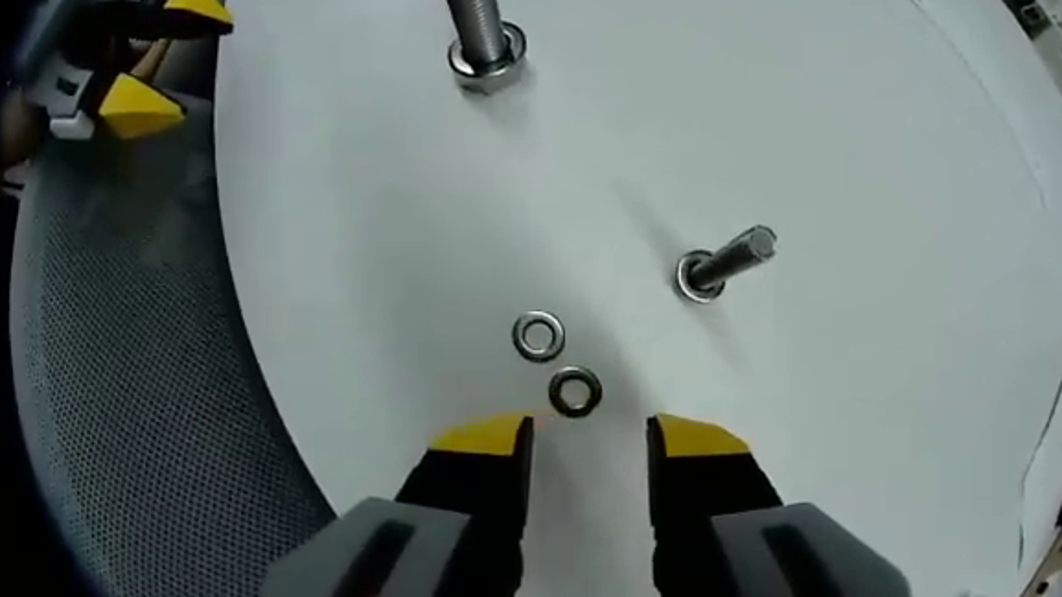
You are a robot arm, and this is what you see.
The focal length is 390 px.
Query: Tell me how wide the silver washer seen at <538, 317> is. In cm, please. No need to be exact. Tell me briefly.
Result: My estimate is 2 centimetres.
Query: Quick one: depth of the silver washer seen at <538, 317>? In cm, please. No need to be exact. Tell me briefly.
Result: The depth is 14 centimetres.
